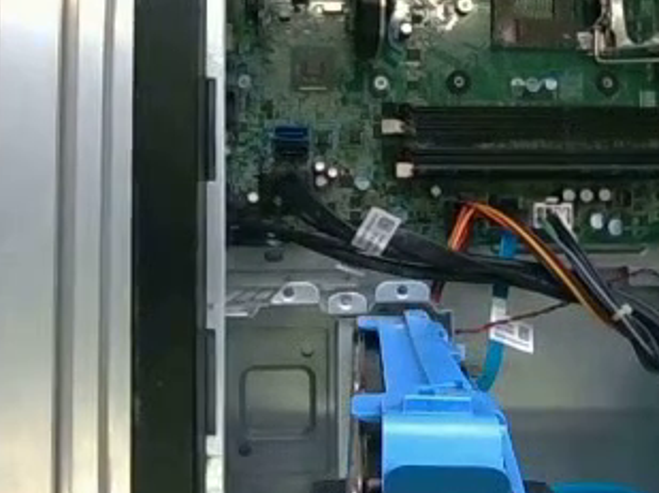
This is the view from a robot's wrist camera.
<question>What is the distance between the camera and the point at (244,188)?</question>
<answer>~0.406 m</answer>
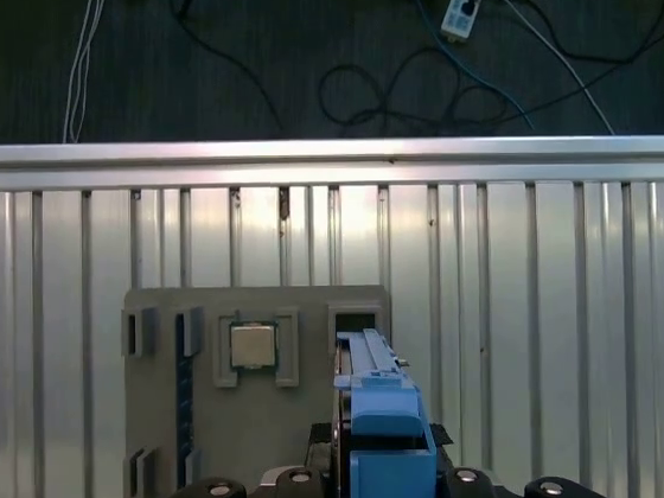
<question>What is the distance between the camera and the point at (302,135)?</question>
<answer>~1.236 m</answer>
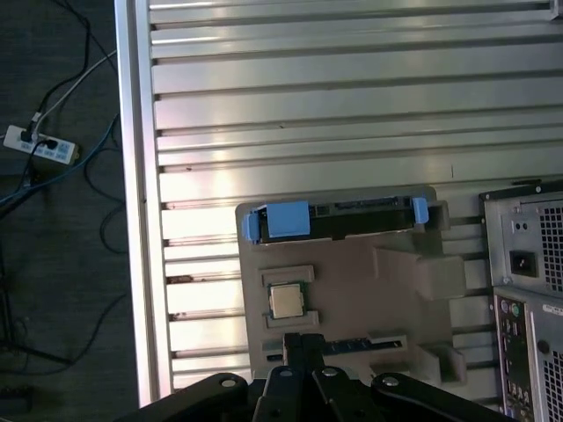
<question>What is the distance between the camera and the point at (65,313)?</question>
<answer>~1.187 m</answer>
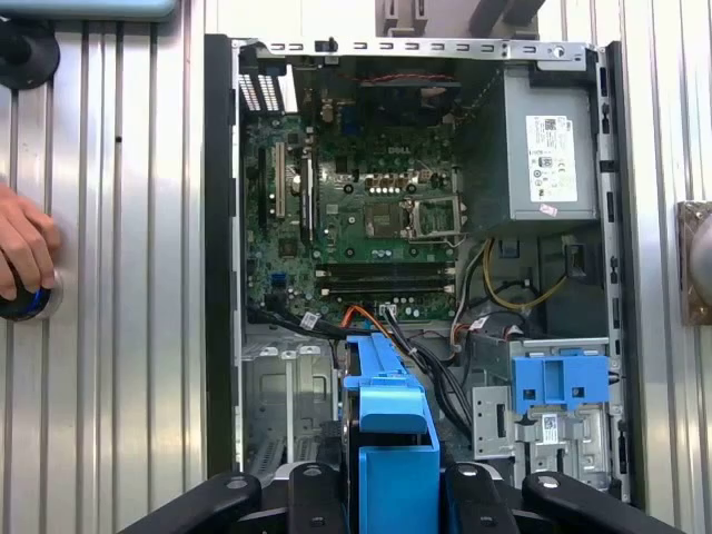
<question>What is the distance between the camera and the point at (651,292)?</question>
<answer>~0.556 m</answer>
